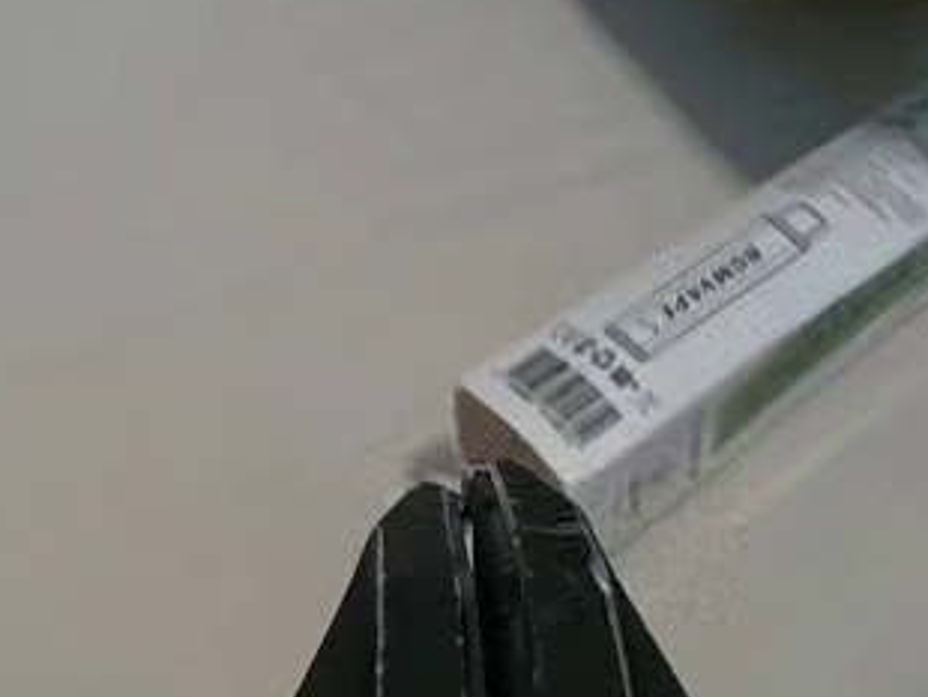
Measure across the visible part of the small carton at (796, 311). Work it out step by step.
True size ~ 3.8 cm
Edges: (731, 214), (834, 368)
Size in pixels = sqrt((834 - 731)**2 + (368 - 214)**2) = 185 px
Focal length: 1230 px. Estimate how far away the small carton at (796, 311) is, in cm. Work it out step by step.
Depth = focal length * true size / size in pixels = 1230 * 3.8 / 185 = 25.3 cm
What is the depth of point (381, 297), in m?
0.283
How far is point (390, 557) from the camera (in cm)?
9.0
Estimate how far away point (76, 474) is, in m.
0.269
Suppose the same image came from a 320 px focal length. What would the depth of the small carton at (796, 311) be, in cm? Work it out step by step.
Depth = focal length * true size / size in pixels = 320 * 3.8 / 185 = 6.6 cm
